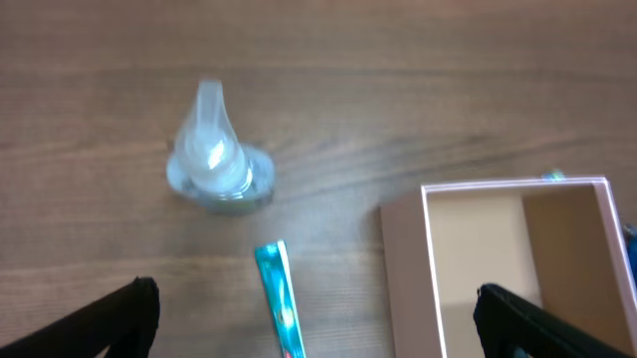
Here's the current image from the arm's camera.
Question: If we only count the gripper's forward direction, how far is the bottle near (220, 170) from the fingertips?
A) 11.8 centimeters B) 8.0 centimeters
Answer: A)

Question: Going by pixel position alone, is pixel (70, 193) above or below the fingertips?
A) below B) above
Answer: B)

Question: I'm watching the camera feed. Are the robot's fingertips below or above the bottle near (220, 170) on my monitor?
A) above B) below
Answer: B)

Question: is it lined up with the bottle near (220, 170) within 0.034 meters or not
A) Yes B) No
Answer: B)

